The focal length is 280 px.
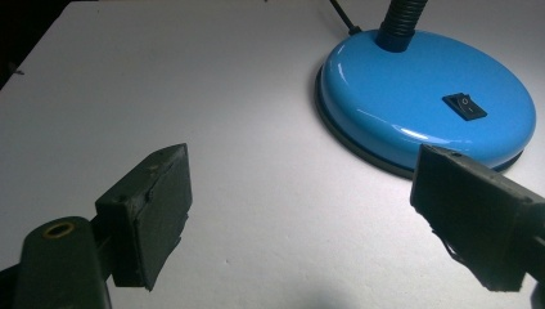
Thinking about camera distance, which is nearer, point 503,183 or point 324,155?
point 503,183

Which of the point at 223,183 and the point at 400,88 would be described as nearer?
the point at 223,183

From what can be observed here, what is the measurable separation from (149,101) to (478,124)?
21.0cm

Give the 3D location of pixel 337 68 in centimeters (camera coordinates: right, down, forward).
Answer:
(4.4, -5.8, 18.8)

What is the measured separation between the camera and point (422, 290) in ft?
0.40

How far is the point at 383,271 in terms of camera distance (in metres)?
0.13

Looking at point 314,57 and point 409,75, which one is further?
point 314,57

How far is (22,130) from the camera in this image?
0.572ft

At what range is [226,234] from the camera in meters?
0.14

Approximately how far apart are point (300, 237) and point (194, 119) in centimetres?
10.4

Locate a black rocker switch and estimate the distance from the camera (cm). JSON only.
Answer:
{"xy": [464, 106], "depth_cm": 16.4}

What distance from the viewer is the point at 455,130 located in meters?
0.15

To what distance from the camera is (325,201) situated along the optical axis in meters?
0.15

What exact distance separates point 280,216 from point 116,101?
144 millimetres

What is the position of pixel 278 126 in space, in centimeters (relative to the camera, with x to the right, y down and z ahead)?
(0.4, -1.8, 18.5)

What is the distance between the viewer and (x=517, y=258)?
64 millimetres

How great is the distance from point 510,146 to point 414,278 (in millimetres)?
97

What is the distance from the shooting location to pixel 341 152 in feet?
0.57
